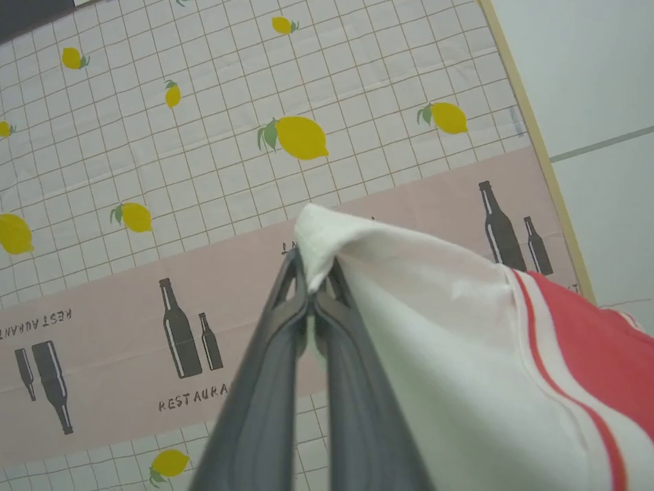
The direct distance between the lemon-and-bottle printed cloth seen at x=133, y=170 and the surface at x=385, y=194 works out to 17.8 inches.
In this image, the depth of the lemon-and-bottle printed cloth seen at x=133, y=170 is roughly 22.5 inches.
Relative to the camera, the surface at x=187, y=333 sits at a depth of 22.1 inches.
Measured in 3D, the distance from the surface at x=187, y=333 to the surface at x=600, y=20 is 37.9 inches.
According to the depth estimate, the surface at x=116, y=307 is 22.1 inches from the camera.
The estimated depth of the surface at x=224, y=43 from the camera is 22.4 inches.
